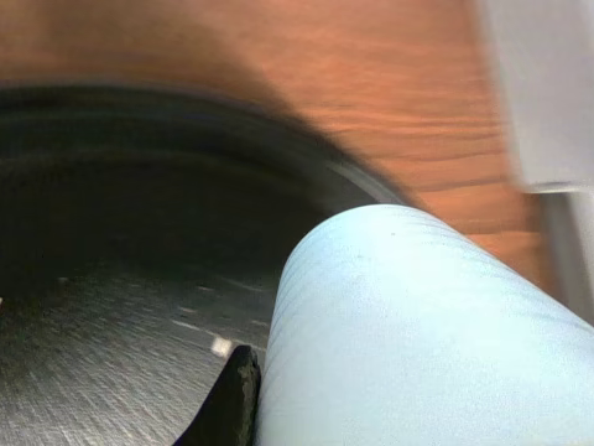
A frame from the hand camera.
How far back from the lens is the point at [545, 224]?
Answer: Roughly 27.2 cm from the viewpoint.
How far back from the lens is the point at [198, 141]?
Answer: Roughly 15.0 cm from the viewpoint.
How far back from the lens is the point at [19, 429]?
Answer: Roughly 11.4 cm from the viewpoint.
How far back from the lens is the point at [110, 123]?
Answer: Roughly 13.4 cm from the viewpoint.
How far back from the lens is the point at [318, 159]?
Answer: Roughly 18.0 cm from the viewpoint.
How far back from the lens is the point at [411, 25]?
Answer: Roughly 23.1 cm from the viewpoint.
